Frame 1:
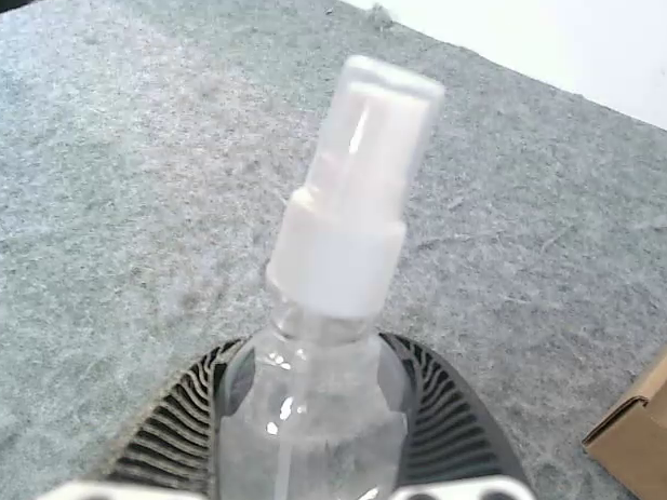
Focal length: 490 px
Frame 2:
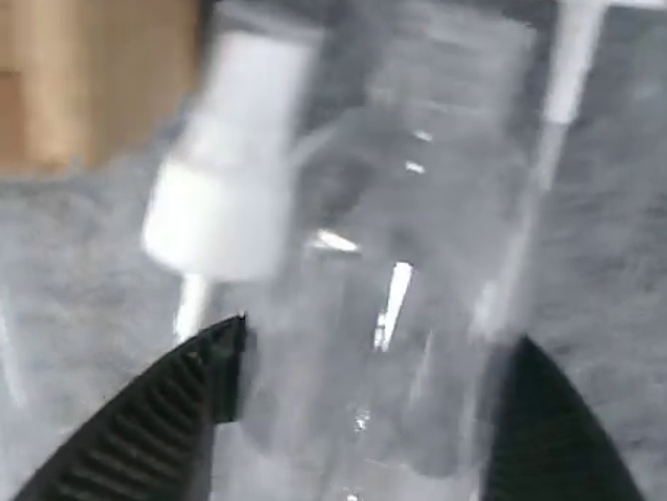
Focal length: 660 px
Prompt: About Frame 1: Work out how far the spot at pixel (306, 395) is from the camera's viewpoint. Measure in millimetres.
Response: 106

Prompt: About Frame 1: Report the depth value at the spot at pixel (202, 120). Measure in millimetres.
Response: 357

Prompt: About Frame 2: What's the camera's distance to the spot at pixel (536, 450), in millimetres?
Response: 96

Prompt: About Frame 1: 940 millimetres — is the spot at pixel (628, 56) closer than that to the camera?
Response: Yes

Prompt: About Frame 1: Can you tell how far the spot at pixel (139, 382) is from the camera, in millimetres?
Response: 236

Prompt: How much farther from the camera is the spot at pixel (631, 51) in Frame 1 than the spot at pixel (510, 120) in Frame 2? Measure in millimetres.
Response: 281

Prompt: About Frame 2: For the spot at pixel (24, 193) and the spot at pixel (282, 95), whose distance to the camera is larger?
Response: spot at pixel (24, 193)

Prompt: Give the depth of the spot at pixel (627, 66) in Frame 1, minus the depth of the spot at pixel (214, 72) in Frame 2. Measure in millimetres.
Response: 295

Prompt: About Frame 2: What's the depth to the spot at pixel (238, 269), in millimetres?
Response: 113

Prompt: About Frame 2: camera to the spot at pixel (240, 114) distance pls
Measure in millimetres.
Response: 106

